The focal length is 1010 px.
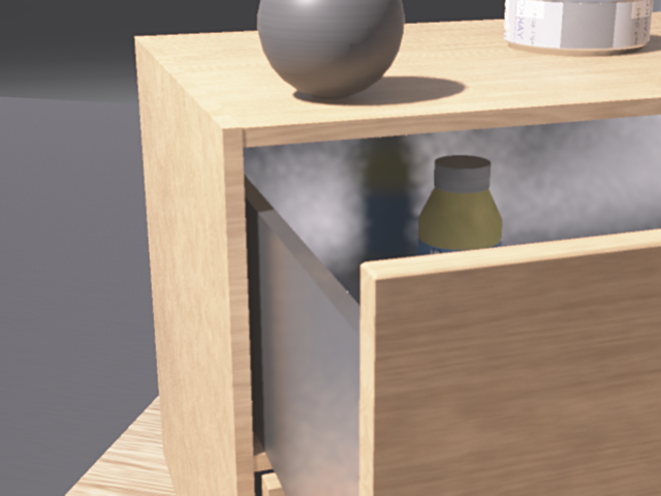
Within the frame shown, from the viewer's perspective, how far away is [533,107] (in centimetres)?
44.8

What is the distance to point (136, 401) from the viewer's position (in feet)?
7.860

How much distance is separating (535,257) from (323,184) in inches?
11.69

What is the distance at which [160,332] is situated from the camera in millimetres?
702

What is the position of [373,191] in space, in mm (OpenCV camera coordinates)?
(25, -33, 593)

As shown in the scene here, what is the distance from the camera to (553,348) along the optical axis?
0.307 metres

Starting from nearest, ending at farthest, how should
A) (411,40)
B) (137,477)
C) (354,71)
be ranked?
(354,71) → (411,40) → (137,477)

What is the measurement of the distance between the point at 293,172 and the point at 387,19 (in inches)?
6.11

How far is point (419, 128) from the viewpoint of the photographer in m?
0.435

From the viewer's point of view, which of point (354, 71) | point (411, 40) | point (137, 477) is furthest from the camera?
point (137, 477)

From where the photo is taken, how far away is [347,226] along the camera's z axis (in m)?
0.596

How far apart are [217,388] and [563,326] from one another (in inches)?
8.89

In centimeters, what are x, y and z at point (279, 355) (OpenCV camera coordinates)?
(-2.1, 4.4, 41.6)

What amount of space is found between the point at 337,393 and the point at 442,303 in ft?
0.213

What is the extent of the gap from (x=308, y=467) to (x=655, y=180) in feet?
1.192

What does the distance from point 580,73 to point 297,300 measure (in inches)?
9.19

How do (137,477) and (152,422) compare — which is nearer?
(137,477)

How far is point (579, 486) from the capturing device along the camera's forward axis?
0.328 meters

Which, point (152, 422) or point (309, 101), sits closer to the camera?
point (309, 101)

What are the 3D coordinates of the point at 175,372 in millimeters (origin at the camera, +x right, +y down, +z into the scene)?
(-100, 80, 646)

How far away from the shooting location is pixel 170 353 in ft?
2.155

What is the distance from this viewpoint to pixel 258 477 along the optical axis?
513 mm
